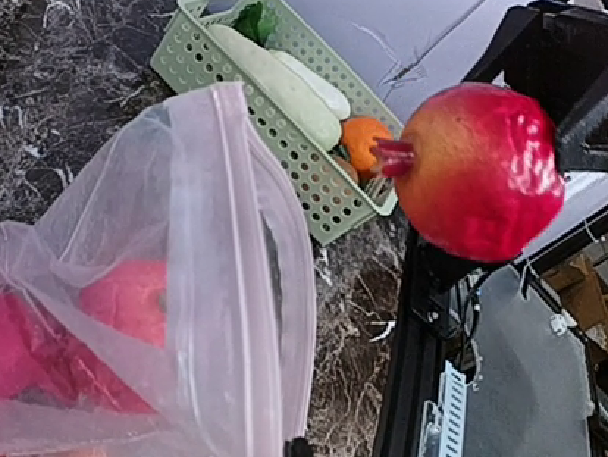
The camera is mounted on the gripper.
- sensor-to-spot at [467, 319] distance (cm): 62
- the spot at [586, 344] distance from lens (cm): 95
- the spot at [359, 174] observed depth (cm): 60
